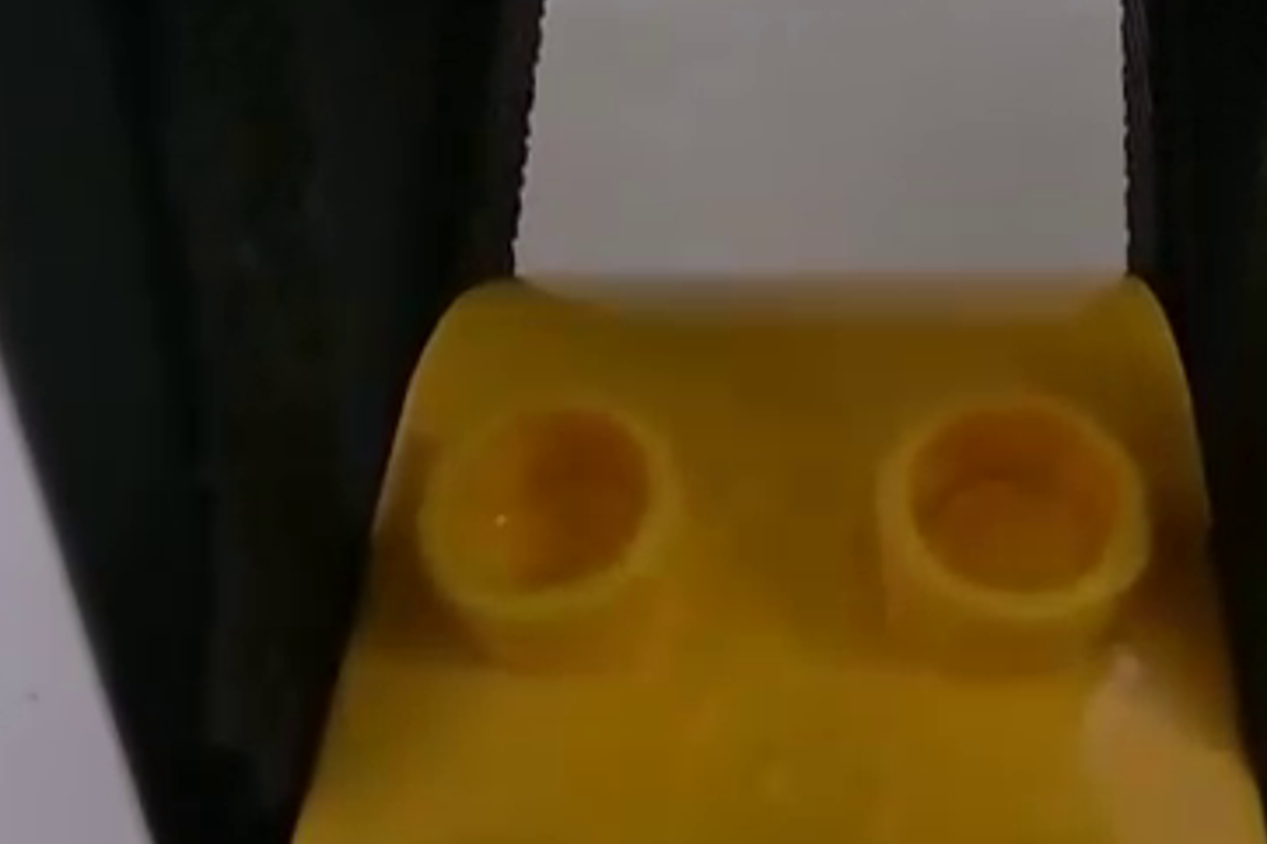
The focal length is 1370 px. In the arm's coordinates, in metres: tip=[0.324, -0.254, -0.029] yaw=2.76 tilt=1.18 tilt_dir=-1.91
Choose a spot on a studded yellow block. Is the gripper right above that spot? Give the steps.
Studded yellow block: pixel (792, 677)
Spot straight below the gripper: (824, 800)
Error right in the picture ≈ 0.003 m
Error up in the picture ≈ -0.013 m, after correcting for the viewing angle (in raw pixels, the point is above the landing spot)
Picture right, in the arm's axes = (cos(yaw), sin(yaw)) = (cos(2.76), sin(2.76)) = (-0.928, 0.372)
Picture up, in the arm's axes = (-sin(yaw), cos(yaw)) = (-0.372, -0.928)
Move = error right × picture right + error up × picture up = 0.003 × (-0.928, 0.372) + (-0.013) × (-0.372, -0.928) = (0.002, 0.013) m
Goal = tip + move = (0.324, -0.254) + (0.002, 0.013) = (0.326, -0.241) m
Distance to move = √(0.002² + 0.013²) = 0.013 m
Lined up (within 0.02 m)? 0.013 < 0.02, so yes
